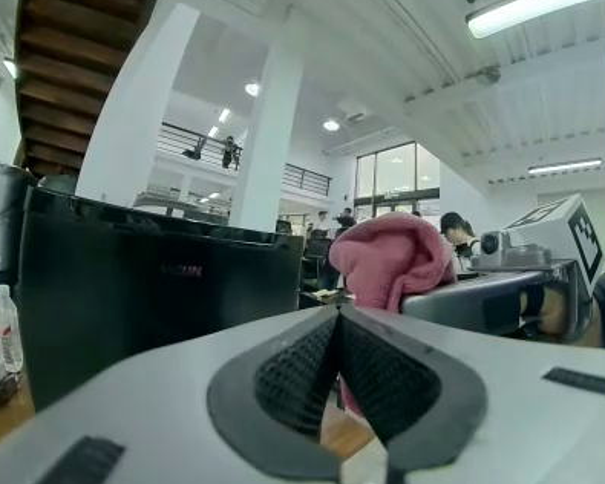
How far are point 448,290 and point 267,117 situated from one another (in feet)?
4.598

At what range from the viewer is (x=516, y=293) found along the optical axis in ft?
0.350

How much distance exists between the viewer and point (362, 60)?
1654 mm

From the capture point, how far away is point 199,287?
0.337 metres

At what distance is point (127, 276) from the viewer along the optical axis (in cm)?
27.5

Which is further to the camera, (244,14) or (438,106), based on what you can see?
(438,106)

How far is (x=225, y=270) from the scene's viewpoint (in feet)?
1.172

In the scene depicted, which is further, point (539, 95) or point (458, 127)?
point (458, 127)

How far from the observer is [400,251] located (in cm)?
13.1

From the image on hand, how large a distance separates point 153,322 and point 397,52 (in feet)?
7.678

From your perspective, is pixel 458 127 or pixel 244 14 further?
pixel 458 127

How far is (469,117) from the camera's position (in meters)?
2.109

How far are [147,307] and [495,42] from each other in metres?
2.489

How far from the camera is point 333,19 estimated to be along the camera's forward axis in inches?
49.80

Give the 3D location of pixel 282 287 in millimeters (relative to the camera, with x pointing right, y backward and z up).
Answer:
(-36, -429, -82)

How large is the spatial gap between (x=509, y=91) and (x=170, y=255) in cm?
297.3

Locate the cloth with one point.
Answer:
(388,261)

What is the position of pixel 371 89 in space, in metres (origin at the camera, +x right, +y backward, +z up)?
(0.629, -1.803, 1.425)
